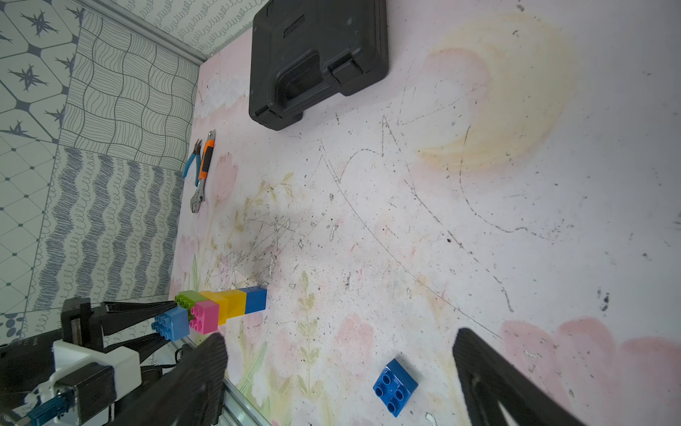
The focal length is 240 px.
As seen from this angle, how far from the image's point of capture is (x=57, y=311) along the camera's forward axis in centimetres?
55.7

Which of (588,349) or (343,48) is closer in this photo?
(588,349)

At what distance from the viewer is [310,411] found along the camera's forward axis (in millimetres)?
326

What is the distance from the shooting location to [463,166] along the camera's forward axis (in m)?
0.240

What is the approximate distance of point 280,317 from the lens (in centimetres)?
38.6

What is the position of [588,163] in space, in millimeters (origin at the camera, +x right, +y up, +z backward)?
(195, 33, -185)

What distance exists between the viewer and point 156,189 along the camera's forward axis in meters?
0.696

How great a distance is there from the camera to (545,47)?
21.0 cm

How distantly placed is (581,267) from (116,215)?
89.2 cm

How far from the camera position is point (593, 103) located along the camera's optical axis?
0.186 m

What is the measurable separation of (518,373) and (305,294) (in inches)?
12.31

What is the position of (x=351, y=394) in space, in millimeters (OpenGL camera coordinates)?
(17, -212, -291)

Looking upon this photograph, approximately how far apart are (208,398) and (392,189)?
246 mm

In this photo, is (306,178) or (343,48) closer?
(343,48)

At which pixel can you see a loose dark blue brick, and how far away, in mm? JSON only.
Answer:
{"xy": [394, 387], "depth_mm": 241}

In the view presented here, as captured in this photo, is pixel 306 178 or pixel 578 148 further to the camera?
pixel 306 178

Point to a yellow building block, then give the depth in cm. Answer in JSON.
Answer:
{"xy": [224, 308], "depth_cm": 33.6}

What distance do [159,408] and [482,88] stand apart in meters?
0.305

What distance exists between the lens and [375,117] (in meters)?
0.312
